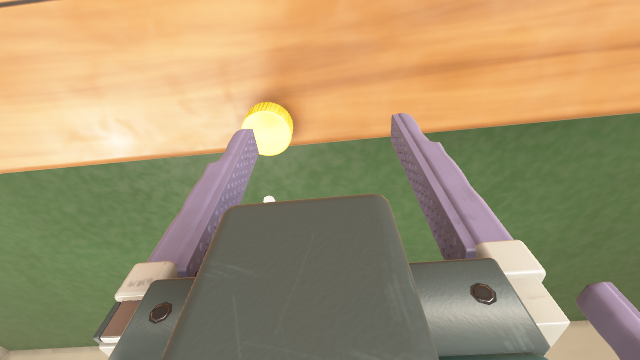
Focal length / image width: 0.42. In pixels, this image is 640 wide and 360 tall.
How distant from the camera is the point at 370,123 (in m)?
0.199

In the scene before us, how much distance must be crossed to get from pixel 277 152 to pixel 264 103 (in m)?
0.034

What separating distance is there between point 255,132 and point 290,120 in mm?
25

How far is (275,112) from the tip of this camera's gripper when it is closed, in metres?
0.037

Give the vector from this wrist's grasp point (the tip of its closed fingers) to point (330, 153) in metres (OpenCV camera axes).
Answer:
(0.040, -0.076, 0.920)

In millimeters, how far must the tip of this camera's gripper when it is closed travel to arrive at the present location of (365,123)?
47

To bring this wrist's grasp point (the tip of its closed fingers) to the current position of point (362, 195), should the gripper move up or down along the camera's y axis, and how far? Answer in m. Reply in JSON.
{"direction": "down", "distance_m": 0.030}

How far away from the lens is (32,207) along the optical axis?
4.108 ft

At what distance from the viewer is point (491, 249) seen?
0.243 feet

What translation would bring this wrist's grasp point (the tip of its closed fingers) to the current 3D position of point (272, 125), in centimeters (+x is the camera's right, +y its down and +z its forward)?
(-3.3, -0.8, 1.6)

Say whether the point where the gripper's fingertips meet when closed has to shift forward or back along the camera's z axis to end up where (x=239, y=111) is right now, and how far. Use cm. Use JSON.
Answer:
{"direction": "forward", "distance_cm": 2.7}

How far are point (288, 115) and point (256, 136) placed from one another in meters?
0.026

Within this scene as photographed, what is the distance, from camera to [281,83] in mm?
182

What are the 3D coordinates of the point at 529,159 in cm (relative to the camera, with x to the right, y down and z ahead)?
(83.4, -8.2, 110.5)

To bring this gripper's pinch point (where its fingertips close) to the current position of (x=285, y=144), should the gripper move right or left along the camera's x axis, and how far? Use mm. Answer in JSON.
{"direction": "left", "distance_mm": 25}

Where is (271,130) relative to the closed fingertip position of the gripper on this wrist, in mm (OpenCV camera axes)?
(-34, -6, 18)

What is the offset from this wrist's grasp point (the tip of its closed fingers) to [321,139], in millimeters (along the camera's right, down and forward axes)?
(0, -3, 41)

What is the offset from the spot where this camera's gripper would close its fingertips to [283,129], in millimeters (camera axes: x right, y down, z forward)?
(-26, -6, 18)

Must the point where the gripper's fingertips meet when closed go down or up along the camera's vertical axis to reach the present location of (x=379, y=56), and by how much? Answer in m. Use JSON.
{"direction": "up", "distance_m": 0.049}

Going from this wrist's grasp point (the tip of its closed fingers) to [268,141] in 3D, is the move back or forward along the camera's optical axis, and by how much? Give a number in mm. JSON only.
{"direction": "forward", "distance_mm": 23}
